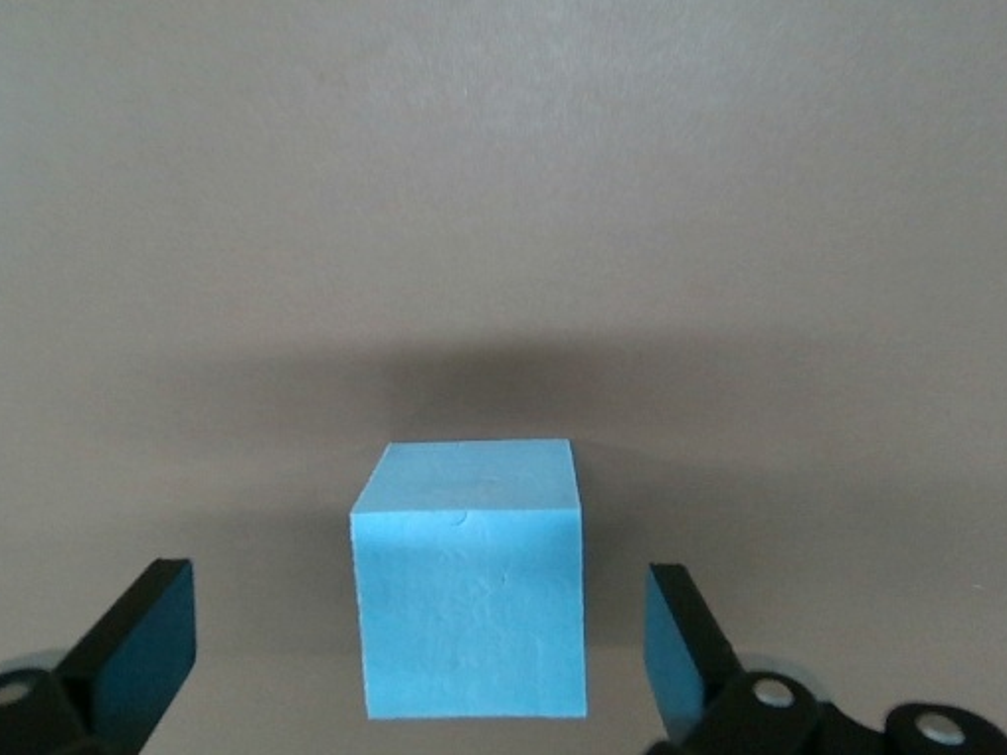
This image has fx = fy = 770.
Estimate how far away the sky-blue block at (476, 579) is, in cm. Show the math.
Actual size ~ 5.4 cm
Edge pixels: (356, 583), (582, 577)
Size in the image = sqrt((582 - 356)**2 + (583 - 577)**2) = 226 px
Depth = focal length * actual size / size in the image = 770 * 5.4 / 226 = 18.4 cm
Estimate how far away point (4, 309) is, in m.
0.26
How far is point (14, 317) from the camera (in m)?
0.26
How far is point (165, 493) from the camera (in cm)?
26.4
